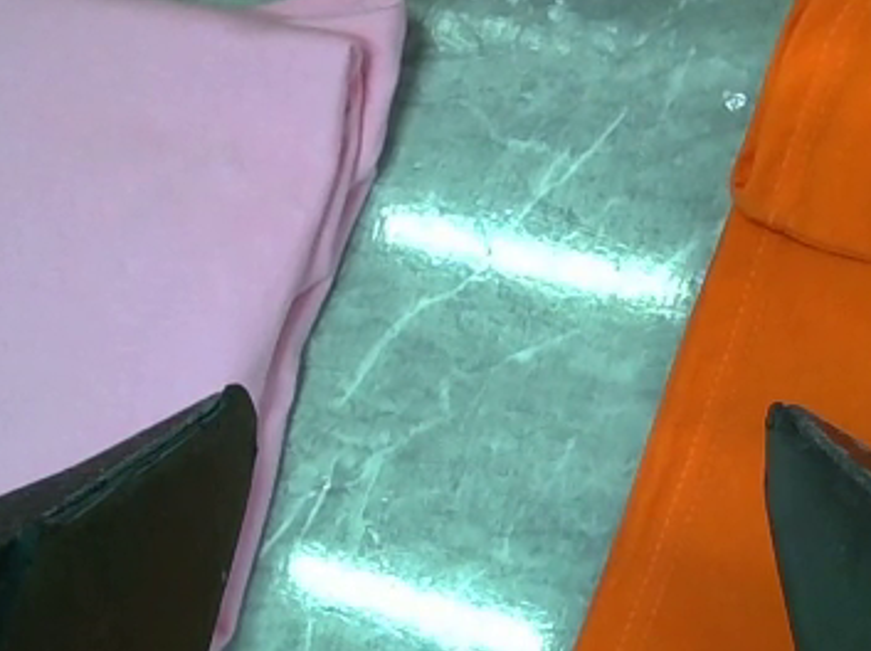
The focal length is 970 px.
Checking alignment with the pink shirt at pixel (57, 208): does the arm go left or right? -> Left.
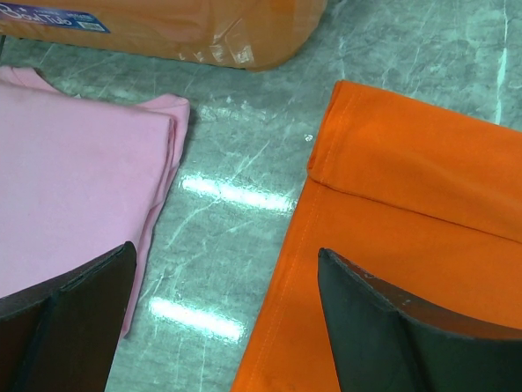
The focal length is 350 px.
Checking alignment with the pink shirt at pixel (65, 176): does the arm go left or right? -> Left.
